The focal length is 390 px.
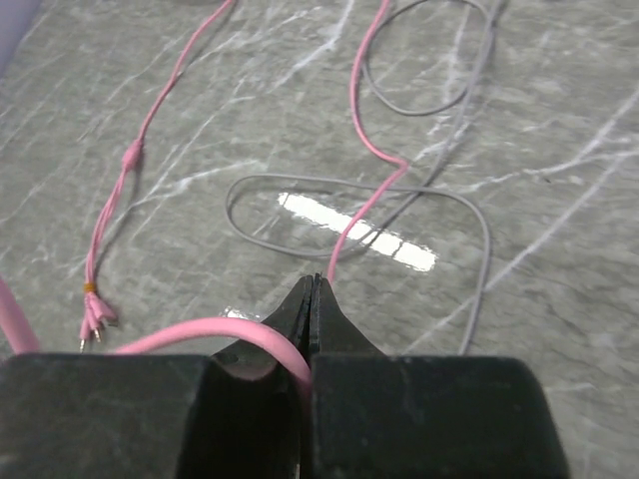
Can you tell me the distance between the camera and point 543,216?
10.67 inches

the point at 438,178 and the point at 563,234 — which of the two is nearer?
the point at 563,234

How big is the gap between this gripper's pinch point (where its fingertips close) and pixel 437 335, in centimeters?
16.2

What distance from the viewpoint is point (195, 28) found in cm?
43.1

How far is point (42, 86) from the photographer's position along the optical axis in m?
0.507

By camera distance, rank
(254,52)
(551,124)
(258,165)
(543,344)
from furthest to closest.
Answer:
(254,52)
(258,165)
(551,124)
(543,344)

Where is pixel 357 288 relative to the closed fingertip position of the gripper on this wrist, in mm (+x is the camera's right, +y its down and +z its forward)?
(29, 21, 156)

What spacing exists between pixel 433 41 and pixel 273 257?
228mm

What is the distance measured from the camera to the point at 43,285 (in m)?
0.427

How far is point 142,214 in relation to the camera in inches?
15.68

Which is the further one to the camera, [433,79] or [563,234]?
[433,79]

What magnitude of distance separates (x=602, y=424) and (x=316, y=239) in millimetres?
228

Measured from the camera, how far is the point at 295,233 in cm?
33.4

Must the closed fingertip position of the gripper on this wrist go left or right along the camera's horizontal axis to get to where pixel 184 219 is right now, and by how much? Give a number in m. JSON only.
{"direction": "left", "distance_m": 0.132}

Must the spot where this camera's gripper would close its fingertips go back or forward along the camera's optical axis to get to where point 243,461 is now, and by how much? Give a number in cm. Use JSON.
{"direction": "back", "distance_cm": 10.1}

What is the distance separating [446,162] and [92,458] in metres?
0.304

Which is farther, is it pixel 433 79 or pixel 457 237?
pixel 433 79

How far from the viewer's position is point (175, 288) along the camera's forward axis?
36.5 centimetres

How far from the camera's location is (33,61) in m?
0.525

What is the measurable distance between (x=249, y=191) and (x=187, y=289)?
0.107 m

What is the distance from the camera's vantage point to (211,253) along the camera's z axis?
0.359 m

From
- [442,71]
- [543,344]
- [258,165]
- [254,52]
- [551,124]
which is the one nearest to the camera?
[543,344]

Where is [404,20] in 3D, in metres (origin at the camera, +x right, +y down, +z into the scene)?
(0.068, -0.190, 0.342)

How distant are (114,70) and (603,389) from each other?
1.842 feet

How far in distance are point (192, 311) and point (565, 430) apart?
297 mm

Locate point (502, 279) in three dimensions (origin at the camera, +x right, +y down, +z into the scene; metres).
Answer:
(0.122, 0.029, 0.271)

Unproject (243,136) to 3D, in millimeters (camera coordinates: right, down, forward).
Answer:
(-80, -97, 375)
